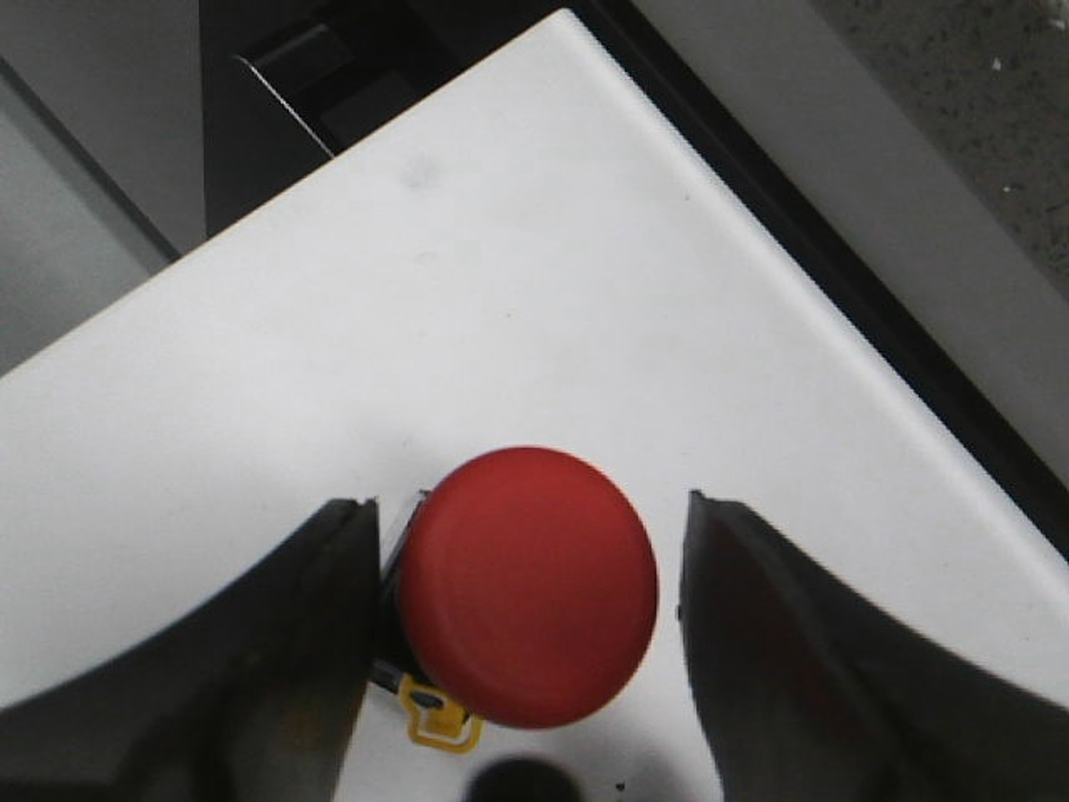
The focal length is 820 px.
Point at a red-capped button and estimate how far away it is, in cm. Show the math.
Pixel: (528, 568)
Opposite edges: (528, 448), (528, 725)
Size in the image = 725 - 448 = 277 px
Physical size ≈ 3.8 cm
Distance = focal length * physical size / size in the image = 820 * 3.8 / 277 = 11.2 cm
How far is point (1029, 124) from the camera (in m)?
0.18
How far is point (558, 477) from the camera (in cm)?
12.1
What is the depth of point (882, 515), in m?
0.23
